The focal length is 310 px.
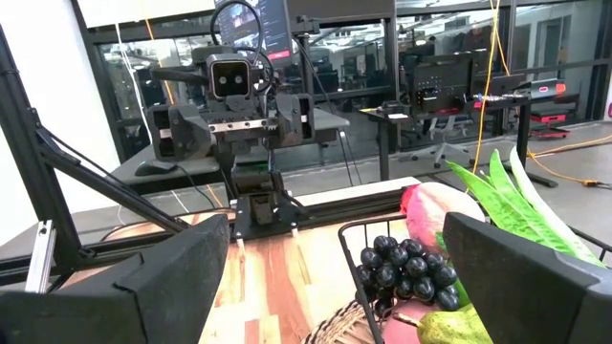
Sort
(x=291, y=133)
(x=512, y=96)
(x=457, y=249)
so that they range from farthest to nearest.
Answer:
(x=512, y=96) > (x=291, y=133) > (x=457, y=249)

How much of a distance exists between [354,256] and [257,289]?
16.1cm

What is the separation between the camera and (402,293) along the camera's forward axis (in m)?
0.333

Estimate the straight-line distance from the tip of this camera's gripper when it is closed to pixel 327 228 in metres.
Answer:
0.499

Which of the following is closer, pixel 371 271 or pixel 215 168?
pixel 371 271

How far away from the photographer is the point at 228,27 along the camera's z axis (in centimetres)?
122.9

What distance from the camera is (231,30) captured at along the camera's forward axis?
1.201 m

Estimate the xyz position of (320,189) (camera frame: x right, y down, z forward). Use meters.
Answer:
(0.086, 0.176, 3.019)

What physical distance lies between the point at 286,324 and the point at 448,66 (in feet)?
7.172

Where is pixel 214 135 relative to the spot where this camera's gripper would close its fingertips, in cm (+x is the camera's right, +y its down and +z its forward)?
(-11.9, -5.9, 23.3)

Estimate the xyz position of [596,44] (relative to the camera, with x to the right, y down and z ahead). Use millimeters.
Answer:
(3569, -1599, 3850)

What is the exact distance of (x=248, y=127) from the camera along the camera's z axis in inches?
13.95

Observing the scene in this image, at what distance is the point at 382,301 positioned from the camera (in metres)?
0.353

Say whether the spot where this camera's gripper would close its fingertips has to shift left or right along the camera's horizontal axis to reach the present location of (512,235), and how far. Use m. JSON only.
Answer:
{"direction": "right", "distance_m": 0.045}

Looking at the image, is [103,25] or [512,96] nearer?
[512,96]

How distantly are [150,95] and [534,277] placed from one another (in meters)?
3.744

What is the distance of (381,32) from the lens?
342.4 cm

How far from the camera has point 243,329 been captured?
38.4 centimetres

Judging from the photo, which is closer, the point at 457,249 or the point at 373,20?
the point at 457,249

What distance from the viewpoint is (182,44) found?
3.154m

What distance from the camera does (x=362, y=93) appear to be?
352.6 cm

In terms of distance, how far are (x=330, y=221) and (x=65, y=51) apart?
3.400m

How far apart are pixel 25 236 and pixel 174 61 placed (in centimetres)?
208.1

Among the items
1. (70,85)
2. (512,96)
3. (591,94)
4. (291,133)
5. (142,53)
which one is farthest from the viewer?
(591,94)

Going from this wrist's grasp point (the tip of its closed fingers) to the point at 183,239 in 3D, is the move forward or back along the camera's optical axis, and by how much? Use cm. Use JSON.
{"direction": "back", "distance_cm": 2.7}

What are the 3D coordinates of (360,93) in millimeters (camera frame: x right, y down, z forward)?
(546, -894, 3521)

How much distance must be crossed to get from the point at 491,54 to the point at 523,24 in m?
2.097
